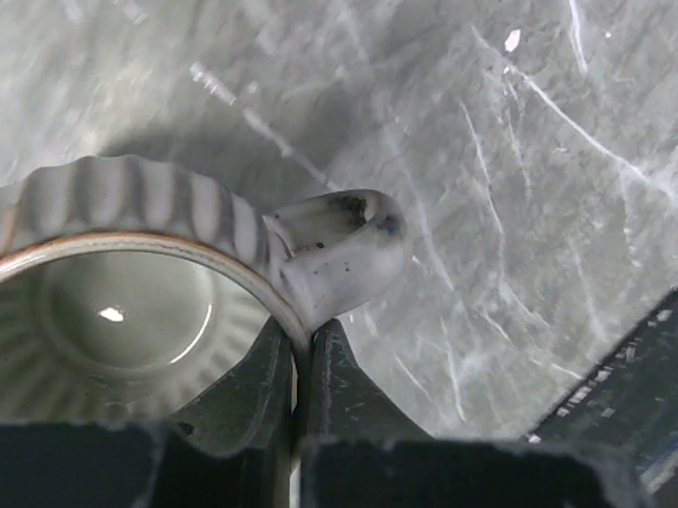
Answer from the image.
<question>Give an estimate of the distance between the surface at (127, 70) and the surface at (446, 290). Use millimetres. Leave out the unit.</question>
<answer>146</answer>
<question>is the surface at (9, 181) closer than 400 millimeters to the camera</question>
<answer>Yes.</answer>
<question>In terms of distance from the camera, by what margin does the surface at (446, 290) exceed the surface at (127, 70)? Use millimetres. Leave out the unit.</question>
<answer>43</answer>
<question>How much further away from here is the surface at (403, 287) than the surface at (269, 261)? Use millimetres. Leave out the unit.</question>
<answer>105</answer>
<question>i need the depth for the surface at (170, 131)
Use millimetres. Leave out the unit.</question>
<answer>197</answer>
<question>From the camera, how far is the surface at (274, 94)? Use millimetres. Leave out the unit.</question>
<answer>199</answer>
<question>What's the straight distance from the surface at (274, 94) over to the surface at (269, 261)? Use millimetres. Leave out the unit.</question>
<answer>95</answer>
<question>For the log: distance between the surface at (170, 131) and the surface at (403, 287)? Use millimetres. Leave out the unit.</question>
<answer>107</answer>
